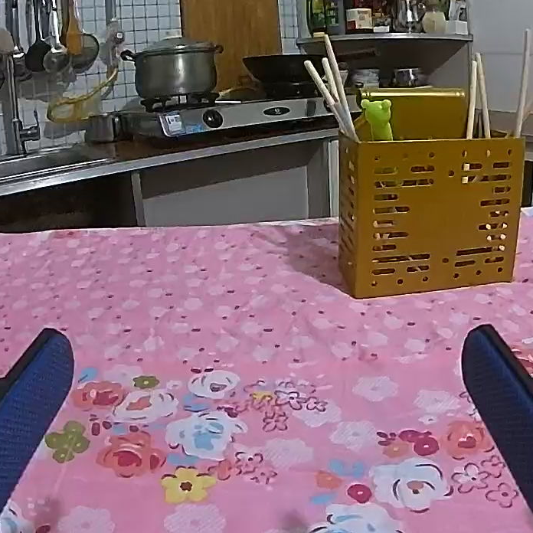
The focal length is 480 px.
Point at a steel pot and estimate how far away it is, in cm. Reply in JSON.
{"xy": [178, 69], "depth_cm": 128.2}
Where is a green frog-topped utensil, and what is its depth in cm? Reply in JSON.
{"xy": [377, 119], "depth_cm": 33.9}
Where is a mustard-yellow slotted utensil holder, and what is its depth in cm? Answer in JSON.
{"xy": [430, 214], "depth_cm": 36.4}
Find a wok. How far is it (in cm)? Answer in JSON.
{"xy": [281, 67], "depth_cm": 150.0}
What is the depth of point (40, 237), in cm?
54.2
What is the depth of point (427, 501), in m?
0.17
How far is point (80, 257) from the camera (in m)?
0.48
